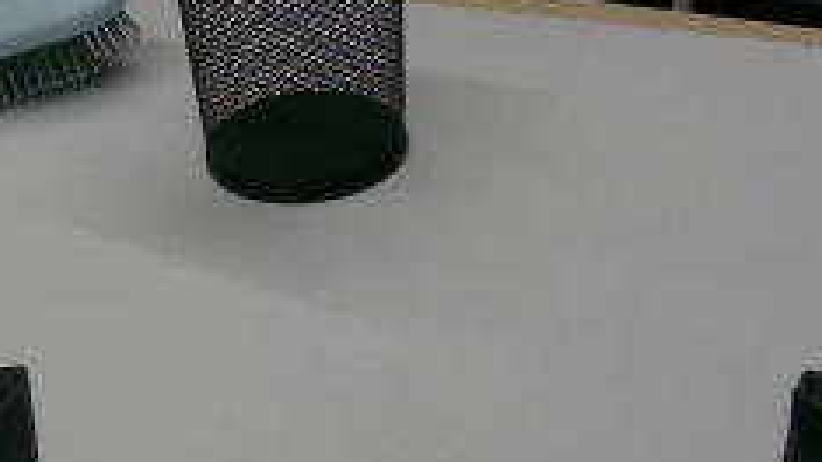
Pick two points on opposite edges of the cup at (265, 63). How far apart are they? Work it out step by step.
Real size ~ 7.5 cm
Opposite edges: (191, 66), (401, 59)
Apparent size = sqrt((401 - 191)**2 + (66 - 59)**2) = 210 px
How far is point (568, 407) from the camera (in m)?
0.203
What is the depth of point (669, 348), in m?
0.216
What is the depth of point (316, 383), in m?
0.217
